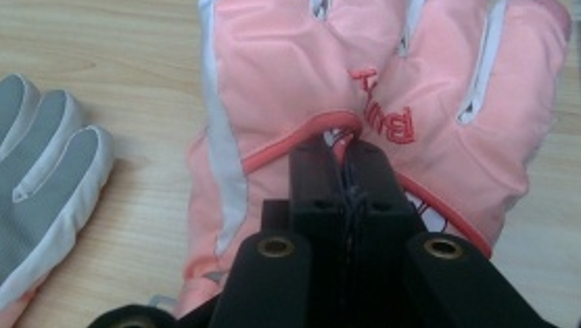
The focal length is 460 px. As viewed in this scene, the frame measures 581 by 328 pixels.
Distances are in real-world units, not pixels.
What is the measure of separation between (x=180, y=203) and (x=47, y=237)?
6.3cm

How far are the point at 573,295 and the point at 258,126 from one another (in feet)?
0.544

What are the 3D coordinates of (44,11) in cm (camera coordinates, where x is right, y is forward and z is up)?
(-18.0, 32.7, 11.2)

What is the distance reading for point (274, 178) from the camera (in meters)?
0.111

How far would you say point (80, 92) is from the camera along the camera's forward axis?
283 mm

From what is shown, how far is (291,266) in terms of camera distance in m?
0.067

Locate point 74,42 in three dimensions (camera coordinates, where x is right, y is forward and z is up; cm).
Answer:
(-14.8, 30.7, 8.3)

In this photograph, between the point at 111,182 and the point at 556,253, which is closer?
the point at 556,253

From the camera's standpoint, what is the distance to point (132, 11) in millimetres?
318

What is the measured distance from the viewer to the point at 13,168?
0.223m

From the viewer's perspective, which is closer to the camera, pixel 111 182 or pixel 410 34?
pixel 410 34

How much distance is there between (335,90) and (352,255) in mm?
48

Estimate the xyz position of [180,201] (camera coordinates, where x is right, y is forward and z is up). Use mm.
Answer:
(-57, 237, -20)

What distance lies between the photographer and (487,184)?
0.376 ft

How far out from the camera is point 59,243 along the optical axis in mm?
212

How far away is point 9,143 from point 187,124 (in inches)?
3.61

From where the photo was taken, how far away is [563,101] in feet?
0.803

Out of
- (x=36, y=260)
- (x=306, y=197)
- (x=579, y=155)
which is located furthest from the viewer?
(x=579, y=155)

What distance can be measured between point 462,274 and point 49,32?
1.099ft

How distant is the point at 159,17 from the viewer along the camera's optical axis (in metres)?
0.311

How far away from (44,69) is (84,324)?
0.575 feet

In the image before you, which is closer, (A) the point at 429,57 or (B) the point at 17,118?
(A) the point at 429,57

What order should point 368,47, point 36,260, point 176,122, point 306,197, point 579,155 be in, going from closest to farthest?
point 306,197 < point 368,47 < point 36,260 < point 579,155 < point 176,122
